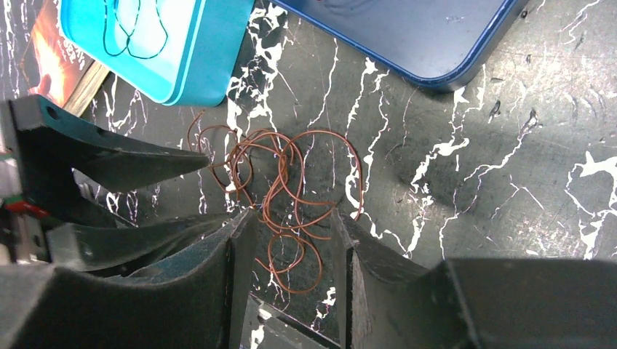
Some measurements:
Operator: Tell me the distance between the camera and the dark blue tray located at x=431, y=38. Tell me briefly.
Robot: 20.9 centimetres from the camera.
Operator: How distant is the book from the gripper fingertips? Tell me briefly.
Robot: Estimated at 44.0 centimetres.
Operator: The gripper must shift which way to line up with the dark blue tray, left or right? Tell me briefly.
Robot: I'm going with right.
